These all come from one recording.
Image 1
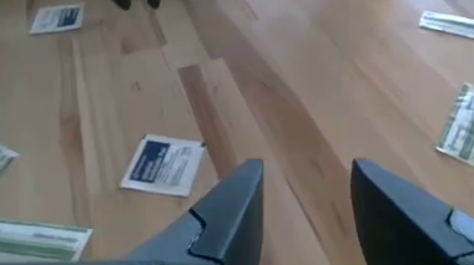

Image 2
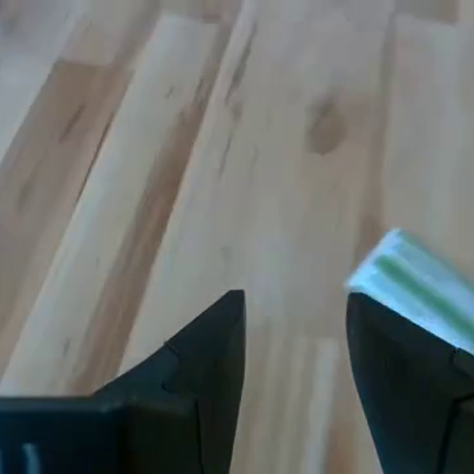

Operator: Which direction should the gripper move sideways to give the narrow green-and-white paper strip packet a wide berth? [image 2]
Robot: Left.
